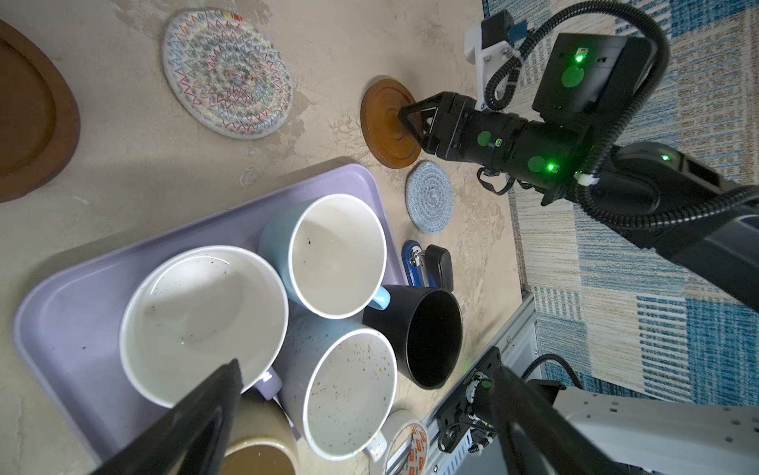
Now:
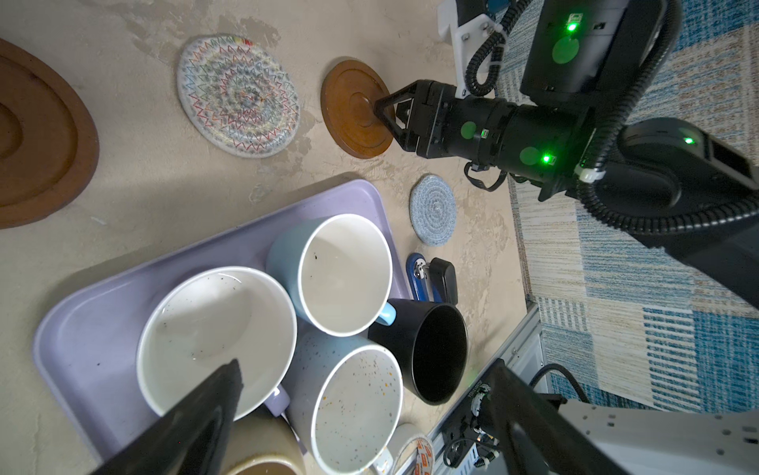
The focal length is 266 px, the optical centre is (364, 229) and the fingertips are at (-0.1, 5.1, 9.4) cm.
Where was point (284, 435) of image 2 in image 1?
[276, 418]
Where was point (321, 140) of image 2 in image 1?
[314, 123]
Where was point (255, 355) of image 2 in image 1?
[246, 340]
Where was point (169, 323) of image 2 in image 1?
[158, 307]
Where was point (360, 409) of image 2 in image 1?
[354, 394]
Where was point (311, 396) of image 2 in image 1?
[303, 380]
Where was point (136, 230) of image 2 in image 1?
[122, 210]
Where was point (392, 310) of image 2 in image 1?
[386, 294]
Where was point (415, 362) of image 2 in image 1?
[409, 347]
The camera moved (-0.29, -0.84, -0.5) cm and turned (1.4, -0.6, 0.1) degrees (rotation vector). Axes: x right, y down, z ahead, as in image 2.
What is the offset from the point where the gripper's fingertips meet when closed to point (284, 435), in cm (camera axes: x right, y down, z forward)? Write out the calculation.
Match in image 1: (276, 418)
Lens distortion: small
With the camera's turn undone = (276, 418) rotated by (-1.4, 0.6, -0.1) degrees = (278, 427)
Shift in y = 427 − 435 = -8 px, too small to triangulate
Depth ≈ 19.6 cm
Right of the camera ≈ -5.9 cm
Down from the camera ≈ 14.2 cm
From the fingertips = (right, down, depth) − fingertips = (-5.9, 14.2, 19.6) − (-0.1, 5.1, 9.4) = (-5.8, 9.1, 10.2) cm
Between the fingers? no
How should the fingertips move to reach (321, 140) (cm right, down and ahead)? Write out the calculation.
Match in image 1: (314, 123)
Lens distortion: small
With the camera's turn undone = (314, 123) rotated by (-1.4, 0.6, -0.1) degrees = (317, 131)
Shift in y = 131 − 140 = -9 px, too small to triangulate
Depth ≈ 30.4 cm
Right of the camera ≈ -5.0 cm
Down from the camera ≈ -9.5 cm
From the fingertips = (right, down, depth) − fingertips = (-5.0, -9.5, 30.4) − (-0.1, 5.1, 9.4) = (-4.9, -14.6, 21.0) cm
Between the fingers? no
